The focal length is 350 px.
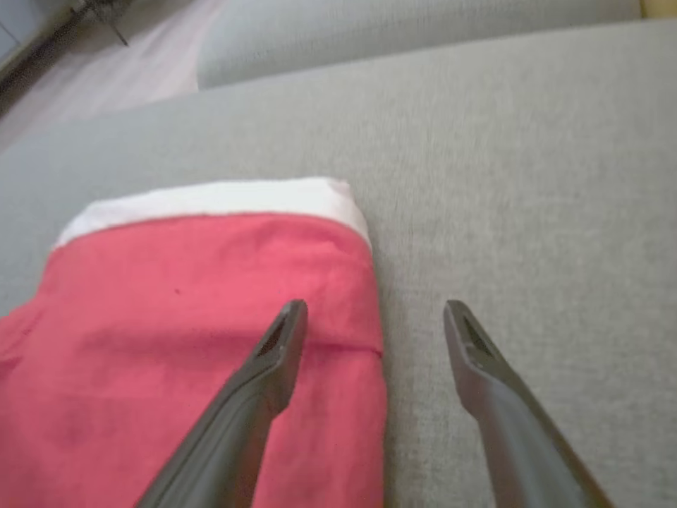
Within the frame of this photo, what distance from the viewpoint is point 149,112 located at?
37.5 centimetres

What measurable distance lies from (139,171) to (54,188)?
0.326 ft

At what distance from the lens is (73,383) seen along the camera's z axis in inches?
5.22

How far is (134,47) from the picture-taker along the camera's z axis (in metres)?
1.75

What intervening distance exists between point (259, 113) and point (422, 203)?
0.18 m

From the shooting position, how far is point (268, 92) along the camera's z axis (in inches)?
12.70

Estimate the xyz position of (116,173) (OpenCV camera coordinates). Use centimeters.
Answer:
(-18.1, -6.6, 30.7)

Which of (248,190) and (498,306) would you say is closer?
(498,306)

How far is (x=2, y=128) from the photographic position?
168.7 cm

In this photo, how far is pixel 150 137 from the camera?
0.33 metres

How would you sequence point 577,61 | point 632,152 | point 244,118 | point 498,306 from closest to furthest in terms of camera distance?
point 498,306 → point 632,152 → point 577,61 → point 244,118

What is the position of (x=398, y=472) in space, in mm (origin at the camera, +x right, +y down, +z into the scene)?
(21, 78, 116)

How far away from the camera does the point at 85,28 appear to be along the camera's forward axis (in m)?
2.25

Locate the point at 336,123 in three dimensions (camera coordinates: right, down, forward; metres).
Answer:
(-0.001, -0.092, 0.256)

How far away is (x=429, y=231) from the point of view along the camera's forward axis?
170 millimetres

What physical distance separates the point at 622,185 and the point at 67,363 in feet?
0.81

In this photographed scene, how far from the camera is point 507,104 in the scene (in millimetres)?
215

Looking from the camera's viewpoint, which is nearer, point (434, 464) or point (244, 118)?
point (434, 464)

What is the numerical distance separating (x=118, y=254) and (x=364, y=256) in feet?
0.36

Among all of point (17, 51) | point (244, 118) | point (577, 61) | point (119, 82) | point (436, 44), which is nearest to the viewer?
point (577, 61)

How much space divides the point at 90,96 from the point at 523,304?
6.337 ft

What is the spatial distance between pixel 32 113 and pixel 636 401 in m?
2.25

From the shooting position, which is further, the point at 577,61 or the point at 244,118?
the point at 244,118
